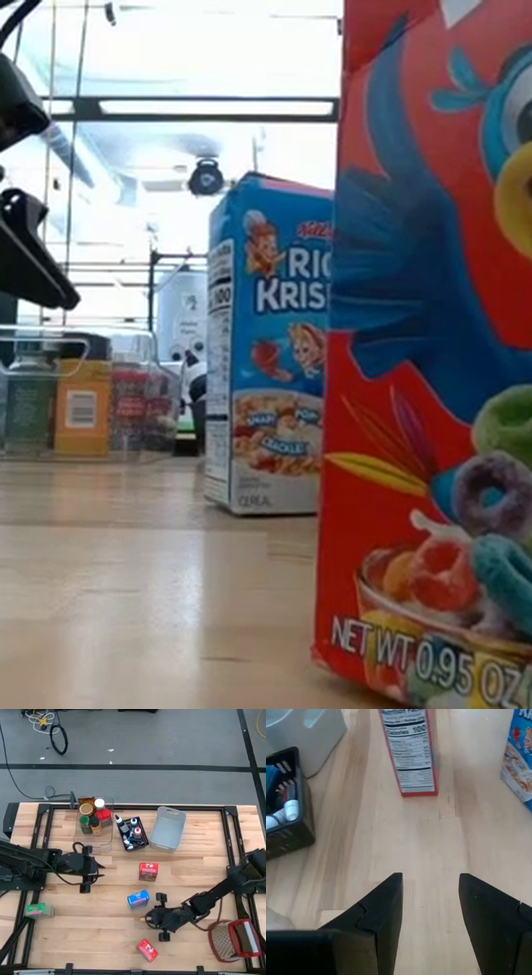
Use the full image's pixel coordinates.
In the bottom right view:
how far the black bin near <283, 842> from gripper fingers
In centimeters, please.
~18.6cm

